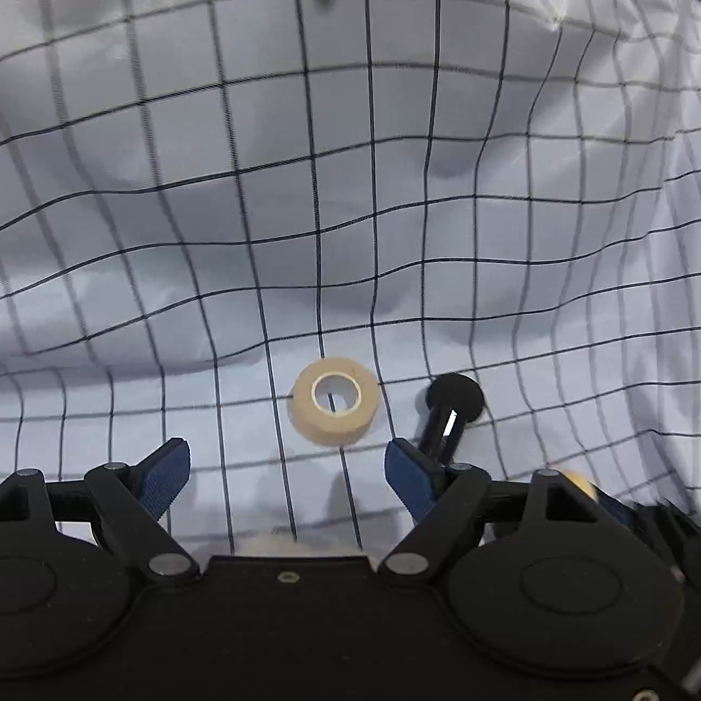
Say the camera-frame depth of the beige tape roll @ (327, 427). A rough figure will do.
21cm
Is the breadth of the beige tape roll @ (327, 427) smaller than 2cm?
No
